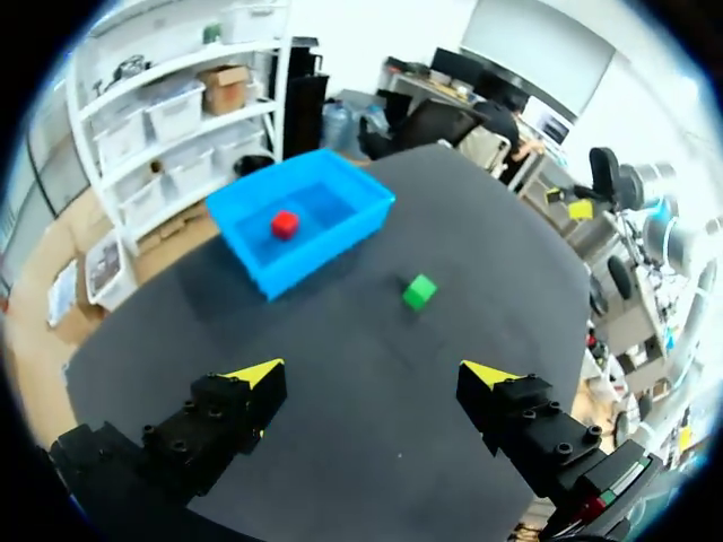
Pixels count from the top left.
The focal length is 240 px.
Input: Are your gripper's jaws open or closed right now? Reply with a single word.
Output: Open
Input: Quick sanity check: the spot at (522,322) more than 200 mm out from the camera?
Output: Yes
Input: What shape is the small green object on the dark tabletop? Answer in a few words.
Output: A small cube
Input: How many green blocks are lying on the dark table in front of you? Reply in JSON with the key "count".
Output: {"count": 1}
Input: depth of the spot at (436,166)
No need to be exact.
Output: 587 mm
Input: Find the distance between the blue plastic box at (333,239) and the camera. No need to be exact.
Output: 300 mm
